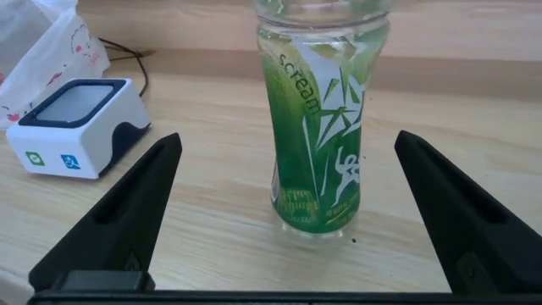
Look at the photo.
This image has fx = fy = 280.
<question>what's the real distance the white scanner box seen at (76, 127) to the green label seen at (322, 127)
(in mm) A rough figure will do.</question>
<answer>262 millimeters</answer>
<question>Is it the green label seen at (322, 127) or the white scanner box seen at (76, 127) that's closer to the camera?</question>
<answer>the green label</answer>
<question>Distance of the point at (28, 250) relative to the point at (351, 60)? (in mm) A rough figure will do.</question>
<answer>311 millimeters</answer>
<question>Which lies at the greater depth: the point at (417, 69) or the point at (16, 181)?</question>
<answer>the point at (417, 69)</answer>
<question>How far off is the point at (28, 250) from whoever took this picture? (in mm) A rough figure will do.</question>
<answer>250 millimeters</answer>
<question>Let me know the depth of the point at (416, 170). (in mm) A rough figure will do.</question>
<answer>108 millimeters</answer>
